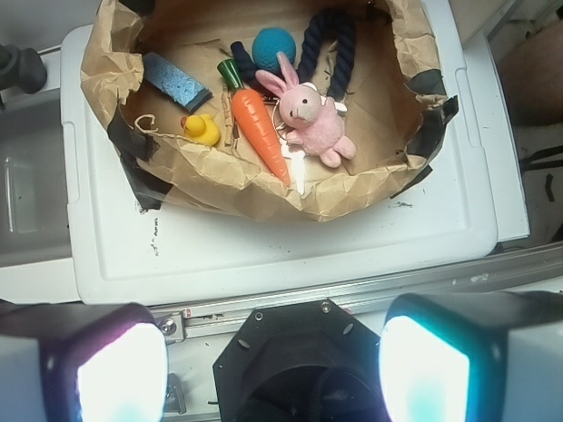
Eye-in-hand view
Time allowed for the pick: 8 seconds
<question>Measured from the camera, is pixel (342, 132) farther than the paper-bag basket seen at (215, 188)? Reply YES or NO.</question>
<answer>YES</answer>
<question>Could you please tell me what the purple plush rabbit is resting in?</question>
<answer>The plush rabbit is actually pink, and it is resting in a brown paper container.</answer>
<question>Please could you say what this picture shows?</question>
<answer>The picture shows a robot gripper's view of a brown paper container filled with small toys and a dark rope on a white surface.</answer>
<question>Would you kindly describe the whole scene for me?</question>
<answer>A brown paper container with black tape on its edges sits on a white surface, holding a pink plush rabbit, a toy carrot, a small yellow duck, a blue ball, a dark rope and a blue block-like item. The gripper's black base and two brightly glowing fingertips are visible at the bottom. Grey and metallic parts of the workspace appear around the edges.</answer>
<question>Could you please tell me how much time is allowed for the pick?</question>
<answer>The time allowed for the pick is 8 seconds.</answer>
<question>How far away does pixel (366, 271) sit from the point where this was shot (metres)?</question>
<answer>0.285 m</answer>
<question>What's the depth to pixel (49, 59) (metres)?</question>
<answer>0.311 m</answer>
